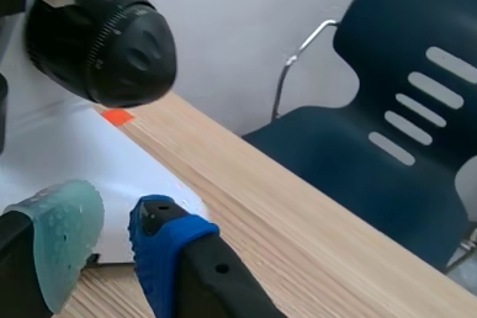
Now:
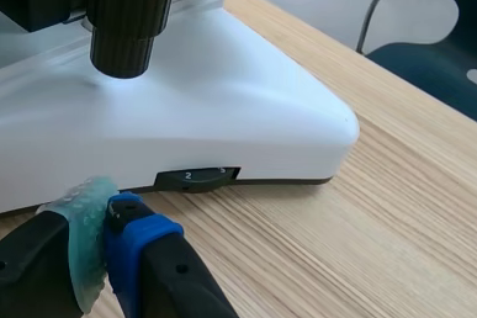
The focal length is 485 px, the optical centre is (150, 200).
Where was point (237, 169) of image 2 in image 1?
[96, 255]
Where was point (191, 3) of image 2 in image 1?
[59, 108]
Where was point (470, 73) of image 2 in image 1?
[371, 135]
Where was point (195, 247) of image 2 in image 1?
out of view
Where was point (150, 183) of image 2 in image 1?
hidden
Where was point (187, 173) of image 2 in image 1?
hidden
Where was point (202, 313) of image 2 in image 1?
on the gripper
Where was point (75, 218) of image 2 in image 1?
on the gripper
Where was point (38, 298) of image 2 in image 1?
on the gripper
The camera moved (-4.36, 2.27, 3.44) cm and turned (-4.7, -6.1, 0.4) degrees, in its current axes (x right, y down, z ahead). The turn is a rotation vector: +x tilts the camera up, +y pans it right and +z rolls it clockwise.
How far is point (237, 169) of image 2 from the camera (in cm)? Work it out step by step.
Same point in image 1: (96, 255)
Lens distortion: small
With the camera's turn undone = (96, 255) rotated by (4.7, 6.1, -0.4) degrees = (148, 215)
Disparity in x = 148 - 237 = -89 px
Pixels from centre = 148 - 150 = -2 px
Depth = (focal length * move right - pixels from centre * move ahead) / disparity = (485 * (-4.36) - (-2) * 3.44) / (-89) = (-2114.6 - (-6.88)) / (-89) = -2107.72 / (-89) = 23.7 cm
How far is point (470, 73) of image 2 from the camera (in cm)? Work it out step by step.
Same point in image 1: (371, 135)
Lens distortion: too large to triangulate
Estimated depth ~ 95.6 cm
